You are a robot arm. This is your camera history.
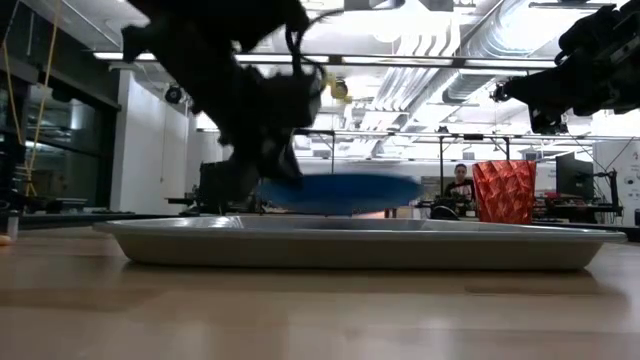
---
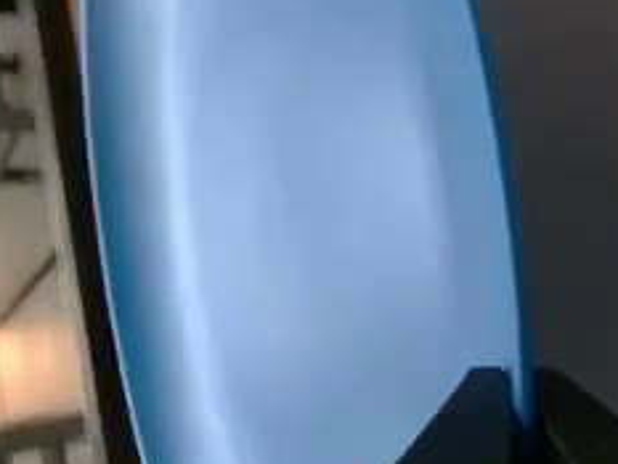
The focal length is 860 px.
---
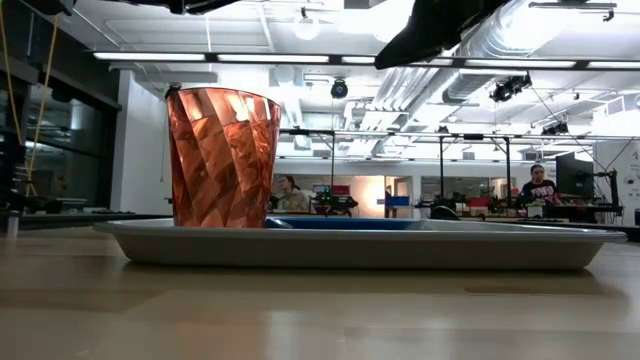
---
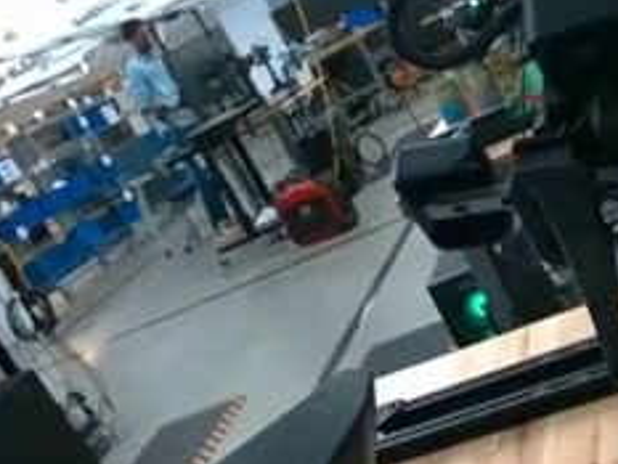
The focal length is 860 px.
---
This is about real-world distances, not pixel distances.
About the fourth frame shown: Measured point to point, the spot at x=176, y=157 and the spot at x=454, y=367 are 517 centimeters apart.
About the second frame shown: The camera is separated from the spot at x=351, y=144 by 15 centimeters.
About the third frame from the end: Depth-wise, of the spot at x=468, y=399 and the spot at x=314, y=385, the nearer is the spot at x=468, y=399.
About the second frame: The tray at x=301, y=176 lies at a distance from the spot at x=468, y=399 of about 9 centimeters.
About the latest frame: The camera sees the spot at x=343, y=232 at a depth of 541 centimeters.
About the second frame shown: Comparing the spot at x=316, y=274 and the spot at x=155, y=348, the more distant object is the spot at x=155, y=348.
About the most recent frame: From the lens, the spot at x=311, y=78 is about 574 centimeters away.
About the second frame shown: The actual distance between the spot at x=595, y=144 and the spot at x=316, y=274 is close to 6 centimeters.
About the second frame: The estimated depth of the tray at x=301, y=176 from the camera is 17 centimeters.
